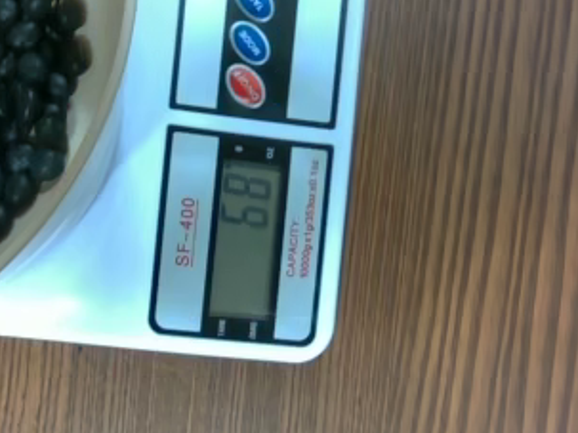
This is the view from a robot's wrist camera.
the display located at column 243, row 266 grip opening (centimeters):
2.0
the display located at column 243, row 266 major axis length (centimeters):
5.1
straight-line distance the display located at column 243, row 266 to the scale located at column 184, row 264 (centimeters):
1.9
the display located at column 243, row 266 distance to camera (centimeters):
20.4
